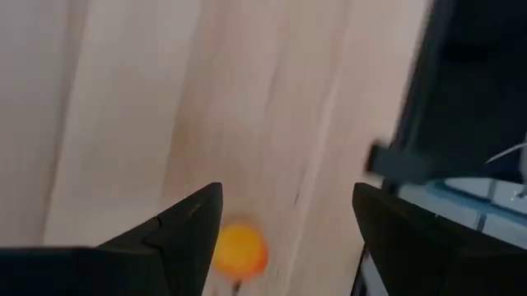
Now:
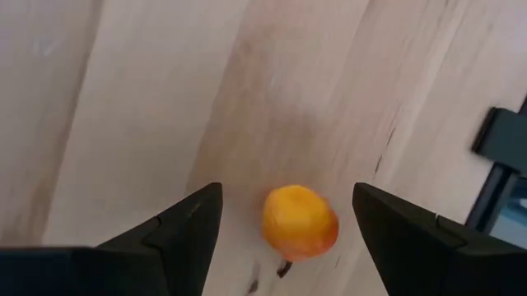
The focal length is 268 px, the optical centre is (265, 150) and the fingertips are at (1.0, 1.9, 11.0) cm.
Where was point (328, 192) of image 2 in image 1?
[262, 226]
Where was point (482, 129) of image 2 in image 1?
[369, 157]
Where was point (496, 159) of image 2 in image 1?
[383, 177]
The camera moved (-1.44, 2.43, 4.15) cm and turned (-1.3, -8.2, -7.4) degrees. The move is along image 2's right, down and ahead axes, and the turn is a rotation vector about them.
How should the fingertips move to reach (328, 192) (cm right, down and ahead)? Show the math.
Same point in image 1: (262, 226)
Lens distortion: small
Corrected for the turn = (262, 226) rotated by (1.3, 8.2, 7.4) degrees = (291, 221)
Parallax in x = 291 - 328 = -37 px
Pixels from centre = 291 - 265 = 26 px
Depth = (focal length * move right - pixels from centre * move ahead) / parallax = (268 * (-1.44) - 26 * 4.15) / (-37) = (-385.92 - 107.9) / (-37) = -493.82 / (-37) = 13.3 cm
Right of the camera = (x - centre x) * depth / focal length = (328 - 265) * 13.3 / 268 = 3.1 cm
Down from the camera = (y - centre y) * depth / focal length = (192 - 150) * 13.3 / 268 = 2.1 cm
Offset = (right, down, depth) - fingertips = (3.1, 2.1, 13.3) - (1.0, 1.9, 11.0) = (2.1, 0.2, 2.3) cm
Between the fingers? no
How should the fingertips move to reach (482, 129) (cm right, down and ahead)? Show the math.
Same point in image 1: (369, 157)
Lens distortion: small
Corrected for the turn = (369, 157) rotated by (1.3, 8.2, 7.4) degrees = (414, 168)
Parallax in x = 414 - 482 = -68 px
Pixels from centre = 414 - 265 = 149 px
Depth = (focal length * move right - pixels from centre * move ahead) / parallax = (268 * (-1.44) - 149 * 4.15) / (-68) = (-385.92 - 618.35) / (-68) = -1004.27 / (-68) = 14.8 cm
Right of the camera: about 12.2 cm
Down from the camera: about -1.2 cm
Offset = (right, down, depth) - fingertips = (12.2, -1.2, 14.8) - (1.0, 1.9, 11.0) = (11.2, -3.1, 3.8) cm
Between the fingers? no
